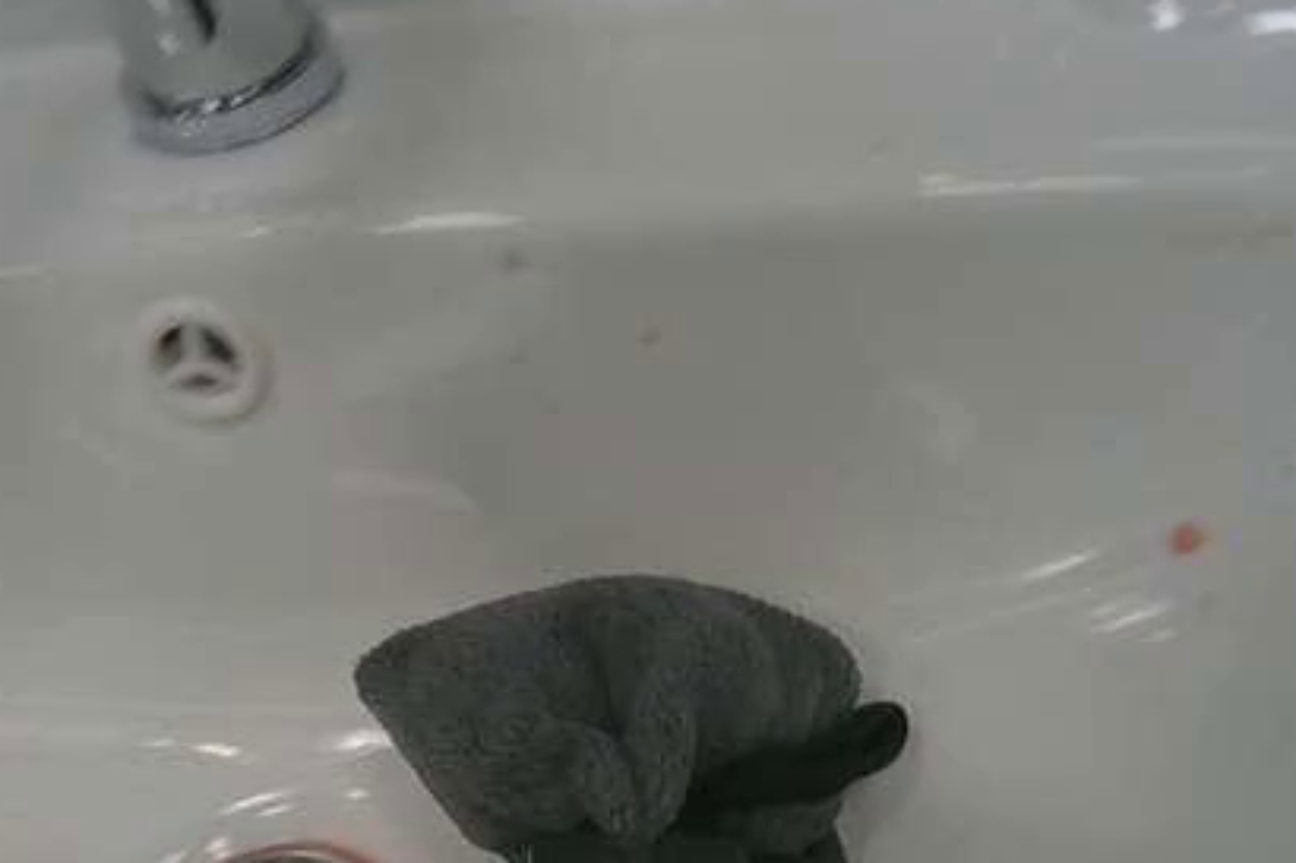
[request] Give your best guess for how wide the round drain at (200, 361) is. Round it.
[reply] Approximately 0.03 meters.
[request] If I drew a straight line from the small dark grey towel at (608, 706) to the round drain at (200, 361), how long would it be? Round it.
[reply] Approximately 0.12 meters.
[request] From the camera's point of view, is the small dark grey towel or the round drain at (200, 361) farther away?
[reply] The round drain.
